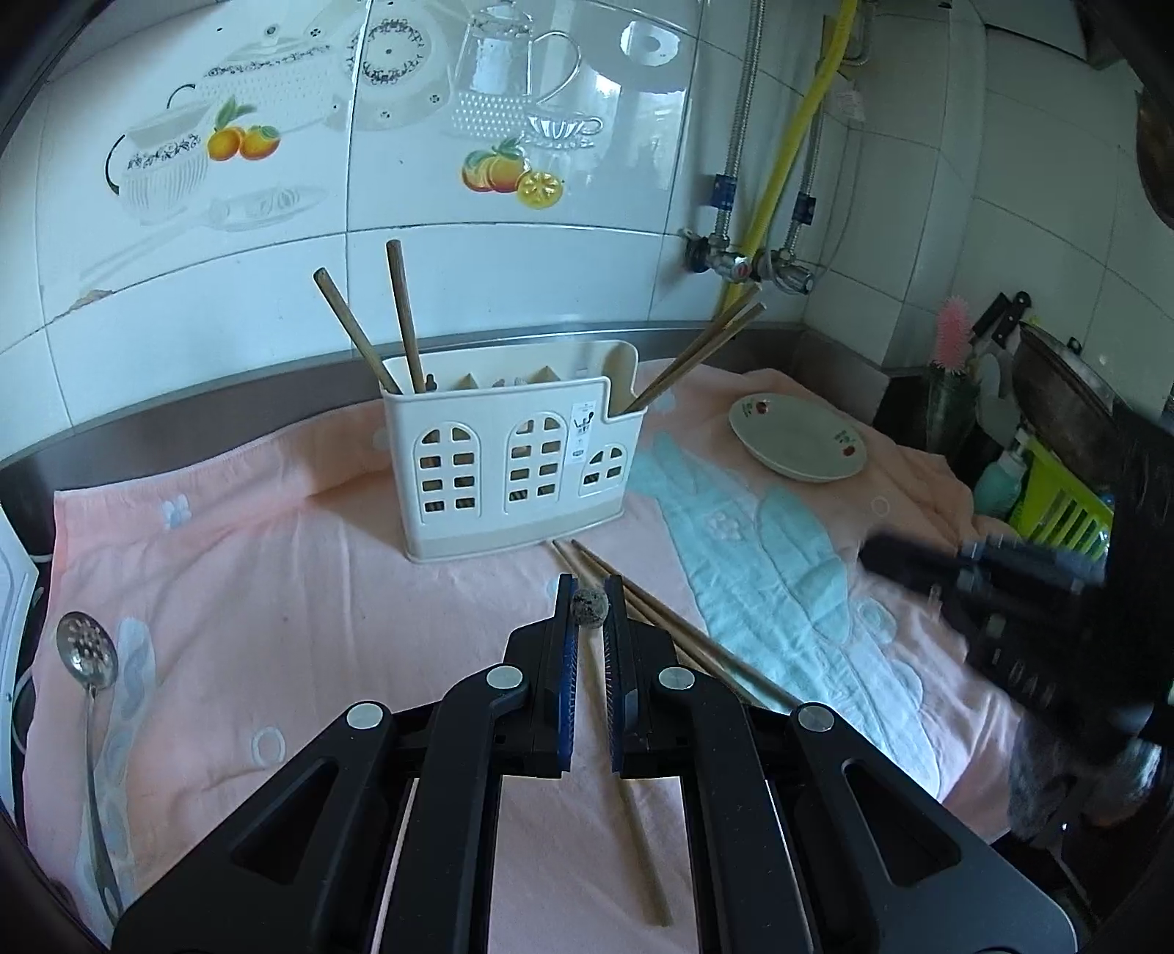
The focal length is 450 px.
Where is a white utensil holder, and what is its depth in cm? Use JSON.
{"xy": [519, 461], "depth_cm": 30.6}
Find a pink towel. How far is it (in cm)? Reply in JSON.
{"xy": [258, 594], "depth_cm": 26.2}
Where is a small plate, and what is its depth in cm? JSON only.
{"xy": [800, 439], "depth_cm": 53.9}
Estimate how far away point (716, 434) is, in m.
0.529
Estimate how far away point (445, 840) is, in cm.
4.1
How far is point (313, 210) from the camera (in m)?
0.265
